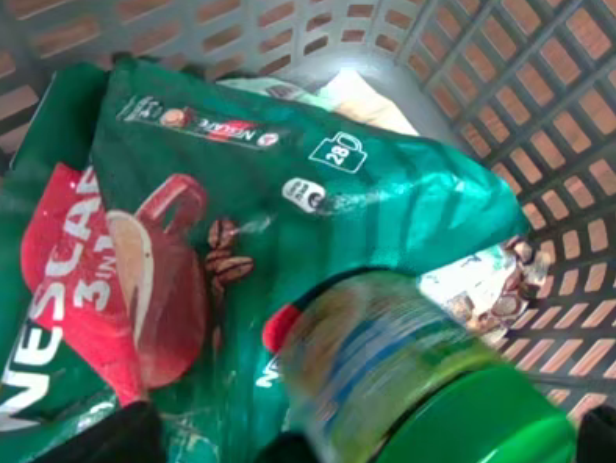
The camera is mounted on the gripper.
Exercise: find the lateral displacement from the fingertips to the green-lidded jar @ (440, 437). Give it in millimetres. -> right: 14 mm
